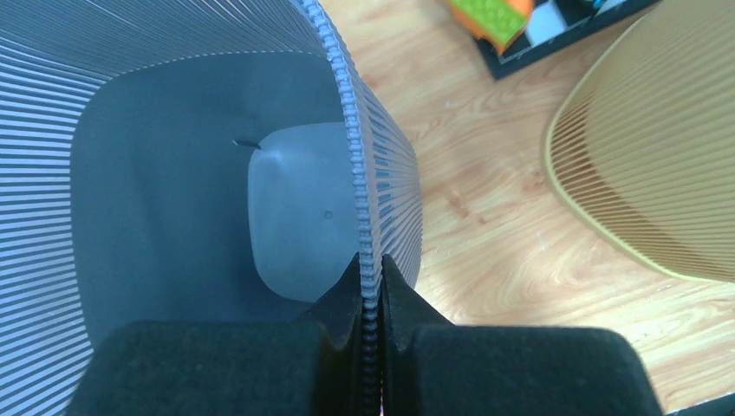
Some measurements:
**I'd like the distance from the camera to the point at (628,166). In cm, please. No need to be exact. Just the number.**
27

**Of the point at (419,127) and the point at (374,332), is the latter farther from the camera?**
no

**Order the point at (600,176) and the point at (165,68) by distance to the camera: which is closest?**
point at (165,68)

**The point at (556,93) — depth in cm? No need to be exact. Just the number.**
41

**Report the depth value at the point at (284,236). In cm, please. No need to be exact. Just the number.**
34

